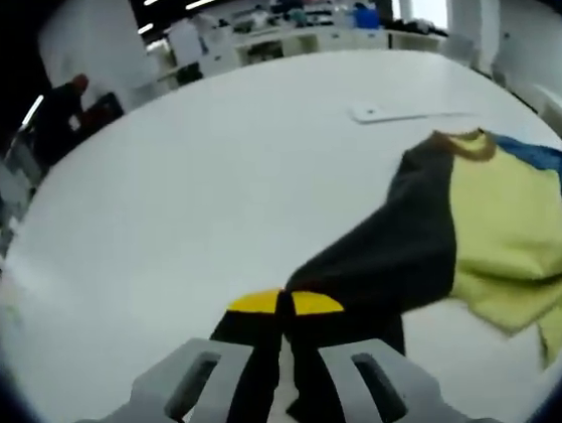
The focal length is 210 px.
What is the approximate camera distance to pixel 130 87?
5.470 feet

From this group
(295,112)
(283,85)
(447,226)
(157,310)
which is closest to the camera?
(447,226)

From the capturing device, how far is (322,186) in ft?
0.72

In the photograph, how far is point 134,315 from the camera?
6.28 inches

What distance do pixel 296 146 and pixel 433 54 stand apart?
3.327 feet

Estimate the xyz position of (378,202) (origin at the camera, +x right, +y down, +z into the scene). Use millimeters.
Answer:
(94, -7, 192)

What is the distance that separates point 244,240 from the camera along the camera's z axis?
19.6 centimetres

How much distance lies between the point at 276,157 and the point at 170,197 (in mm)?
152

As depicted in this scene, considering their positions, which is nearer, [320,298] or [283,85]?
[320,298]

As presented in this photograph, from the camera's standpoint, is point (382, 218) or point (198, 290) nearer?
point (382, 218)

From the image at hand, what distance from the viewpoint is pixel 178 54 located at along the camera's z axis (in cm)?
148.7

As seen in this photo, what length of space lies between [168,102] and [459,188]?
2.704 ft

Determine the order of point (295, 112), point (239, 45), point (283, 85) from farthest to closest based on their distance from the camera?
point (239, 45) → point (283, 85) → point (295, 112)

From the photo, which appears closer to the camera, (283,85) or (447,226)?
(447,226)

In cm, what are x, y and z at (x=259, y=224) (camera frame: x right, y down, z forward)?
(-2.0, 1.2, 20.4)

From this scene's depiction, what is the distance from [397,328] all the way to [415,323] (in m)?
0.02

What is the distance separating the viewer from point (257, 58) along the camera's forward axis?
364.4 cm

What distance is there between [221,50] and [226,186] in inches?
78.45

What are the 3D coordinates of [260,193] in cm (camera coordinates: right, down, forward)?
(-2.2, -1.9, 23.0)

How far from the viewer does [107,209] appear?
0.928 ft

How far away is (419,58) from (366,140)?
2.332 ft

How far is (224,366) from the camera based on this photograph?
2.06 inches

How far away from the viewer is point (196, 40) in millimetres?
1436
